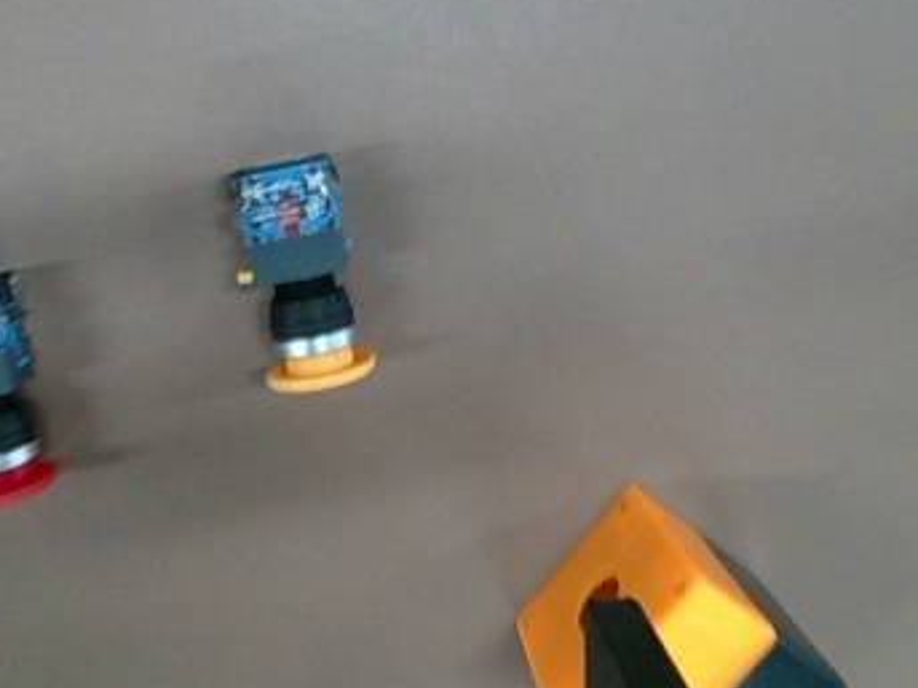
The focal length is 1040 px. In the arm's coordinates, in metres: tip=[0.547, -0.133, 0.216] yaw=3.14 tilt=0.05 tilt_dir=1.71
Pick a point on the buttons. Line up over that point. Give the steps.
Buttons: at (322, 368)
Spot straight below the gripper: (307, 322)
Offset right in the picture ≈ 0.005 m
Offset up in the picture ≈ -0.016 m
Picture right, in the arm's axes = (cos(yaw), sin(yaw)) = (cos(3.14), sin(3.14)) = (-1.000, 0.002)
Picture up, in the arm's axes = (-sin(yaw), cos(yaw)) = (-0.002, -1.000)
Move = offset right × picture right + offset up × picture up = 0.005 × (-1.000, 0.002) + (-0.016) × (-0.002, -1.000) = (-0.005, 0.016) m
Goal = tip + move = (0.547, -0.133) + (-0.005, 0.016) = (0.542, -0.117) m
Length of the move = √((-0.005)² + 0.016²) = 0.017 m
Lined up already (within 0.02 m)? 0.017 < 0.02, so yes
